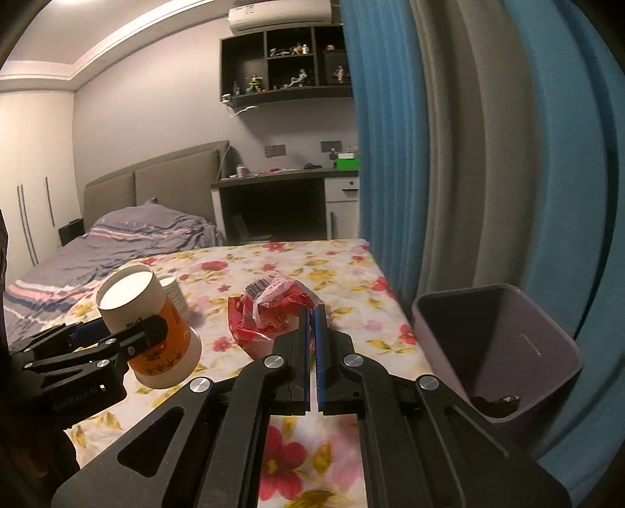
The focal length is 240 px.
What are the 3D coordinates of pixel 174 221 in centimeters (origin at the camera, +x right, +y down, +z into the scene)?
(-98.8, -25.2, 151.8)

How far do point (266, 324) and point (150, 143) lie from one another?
2.392 metres

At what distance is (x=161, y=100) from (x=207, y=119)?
58.1 centimetres

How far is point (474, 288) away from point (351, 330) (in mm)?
223

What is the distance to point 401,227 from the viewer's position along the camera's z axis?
2.500ft

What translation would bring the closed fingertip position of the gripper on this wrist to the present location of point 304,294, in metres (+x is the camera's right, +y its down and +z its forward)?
(-0.006, -0.014, 0.011)

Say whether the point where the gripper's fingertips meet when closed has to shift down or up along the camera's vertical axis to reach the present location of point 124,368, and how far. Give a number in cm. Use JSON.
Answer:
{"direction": "down", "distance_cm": 2.4}

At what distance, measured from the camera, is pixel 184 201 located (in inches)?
64.13

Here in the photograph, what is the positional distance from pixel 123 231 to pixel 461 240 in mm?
1963

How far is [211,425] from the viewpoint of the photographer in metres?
0.057

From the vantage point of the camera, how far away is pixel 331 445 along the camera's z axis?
180mm

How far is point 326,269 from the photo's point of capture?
0.536 metres

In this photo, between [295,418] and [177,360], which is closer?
[177,360]

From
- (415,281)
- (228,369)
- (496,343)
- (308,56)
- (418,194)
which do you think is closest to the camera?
(228,369)

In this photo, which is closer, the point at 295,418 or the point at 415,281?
the point at 295,418

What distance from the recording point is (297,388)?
72 millimetres

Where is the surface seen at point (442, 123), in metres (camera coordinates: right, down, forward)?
(0.258, -0.263, 0.374)

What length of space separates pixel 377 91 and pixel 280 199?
1009mm

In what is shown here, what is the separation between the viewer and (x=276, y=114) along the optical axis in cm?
170.1

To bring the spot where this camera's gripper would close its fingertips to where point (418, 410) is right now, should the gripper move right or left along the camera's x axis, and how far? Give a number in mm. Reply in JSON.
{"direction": "right", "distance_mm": 33}

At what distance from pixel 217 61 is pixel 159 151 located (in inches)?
37.78

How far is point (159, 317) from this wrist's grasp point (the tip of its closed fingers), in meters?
0.101

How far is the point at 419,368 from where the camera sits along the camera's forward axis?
25.8cm

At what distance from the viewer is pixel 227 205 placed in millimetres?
1543

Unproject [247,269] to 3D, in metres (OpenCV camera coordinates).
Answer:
(-0.152, 0.031, 0.556)

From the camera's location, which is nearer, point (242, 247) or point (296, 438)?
point (296, 438)

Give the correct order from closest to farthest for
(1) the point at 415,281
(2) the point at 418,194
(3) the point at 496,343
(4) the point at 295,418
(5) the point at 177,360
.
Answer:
(5) the point at 177,360
(4) the point at 295,418
(3) the point at 496,343
(2) the point at 418,194
(1) the point at 415,281
